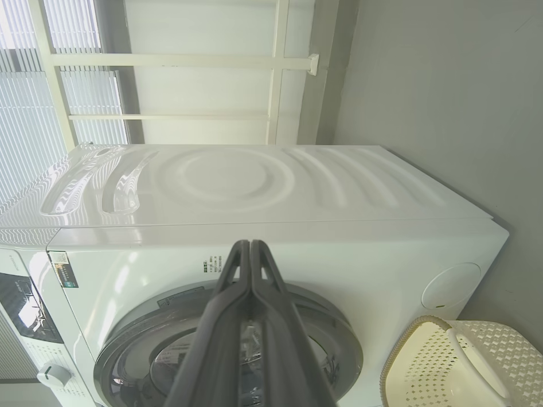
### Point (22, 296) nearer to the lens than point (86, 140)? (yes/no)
yes

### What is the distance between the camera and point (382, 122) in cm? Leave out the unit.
90.0

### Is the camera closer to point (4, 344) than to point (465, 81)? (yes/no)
no

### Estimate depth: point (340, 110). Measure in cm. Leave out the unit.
119.1

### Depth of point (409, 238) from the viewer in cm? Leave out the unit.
44.3

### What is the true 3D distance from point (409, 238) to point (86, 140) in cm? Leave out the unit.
143.4

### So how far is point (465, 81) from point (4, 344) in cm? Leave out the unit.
293.6

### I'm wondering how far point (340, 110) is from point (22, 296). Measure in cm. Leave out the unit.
116.6

